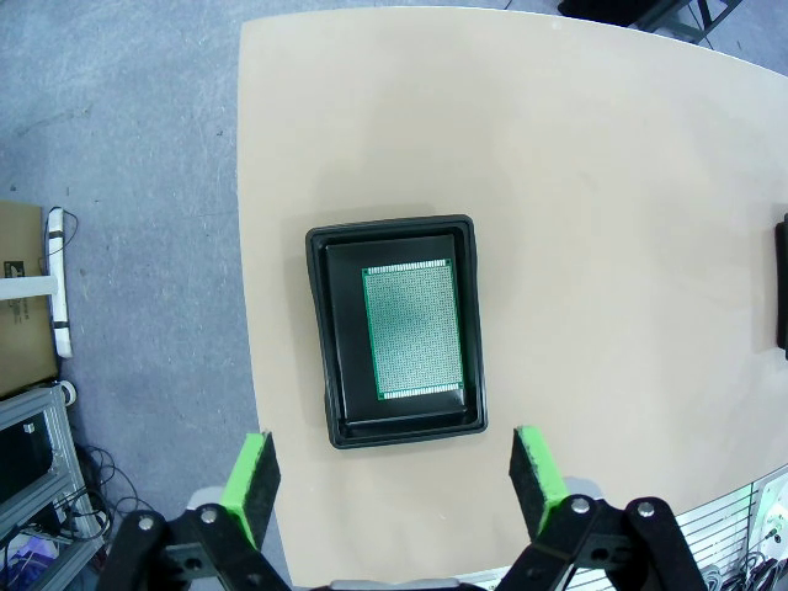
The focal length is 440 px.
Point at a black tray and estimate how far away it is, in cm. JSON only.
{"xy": [378, 405], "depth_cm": 39.7}
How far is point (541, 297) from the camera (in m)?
0.405
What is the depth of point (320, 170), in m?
0.380
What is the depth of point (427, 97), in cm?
38.3
